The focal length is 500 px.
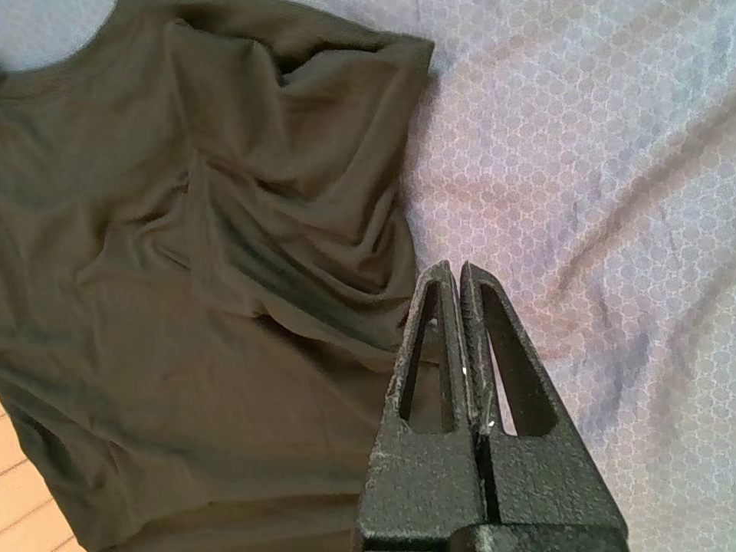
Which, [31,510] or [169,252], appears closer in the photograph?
[169,252]

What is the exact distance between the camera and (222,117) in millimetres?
282

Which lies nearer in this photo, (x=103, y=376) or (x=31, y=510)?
(x=103, y=376)

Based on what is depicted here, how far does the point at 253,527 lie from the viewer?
374mm

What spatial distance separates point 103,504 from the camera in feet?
1.540

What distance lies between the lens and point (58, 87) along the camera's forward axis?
35.7 cm

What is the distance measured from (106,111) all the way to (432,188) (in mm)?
229

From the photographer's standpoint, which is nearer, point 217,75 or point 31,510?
point 217,75

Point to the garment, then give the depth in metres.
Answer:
[116,269], 0.374 metres

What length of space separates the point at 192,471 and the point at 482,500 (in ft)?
1.208

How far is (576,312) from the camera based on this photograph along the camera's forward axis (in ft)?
0.775

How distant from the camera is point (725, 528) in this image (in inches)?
8.37

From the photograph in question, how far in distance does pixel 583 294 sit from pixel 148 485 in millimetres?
380

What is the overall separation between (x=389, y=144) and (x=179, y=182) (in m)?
0.158

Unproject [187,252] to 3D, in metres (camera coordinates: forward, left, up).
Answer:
(0.338, 0.118, 0.016)

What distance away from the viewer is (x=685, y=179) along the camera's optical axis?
20.2cm

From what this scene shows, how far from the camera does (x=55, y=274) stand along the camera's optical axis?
423mm

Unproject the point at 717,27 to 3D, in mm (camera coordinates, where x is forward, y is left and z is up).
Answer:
(182, -140, 100)
